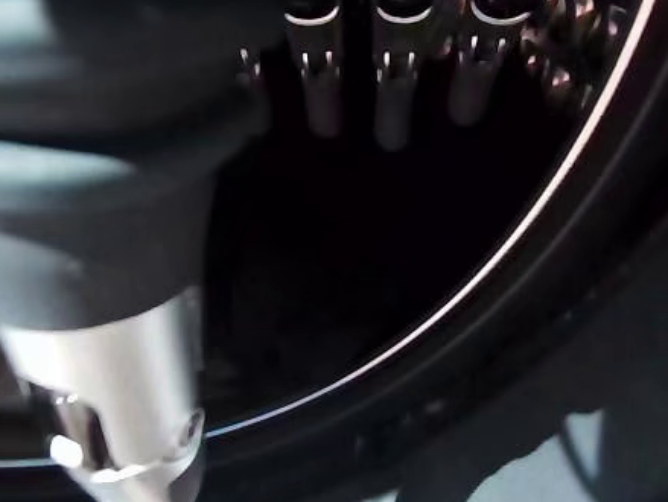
The spot at pixel (635, 178) and the spot at pixel (143, 227) differ in depth, and the closer of them is the spot at pixel (143, 227).
The picture puts the spot at pixel (186, 361) at a depth of three inches.
Between the spot at pixel (642, 119) and the spot at pixel (0, 291), the one more in the foreground is the spot at pixel (0, 291).
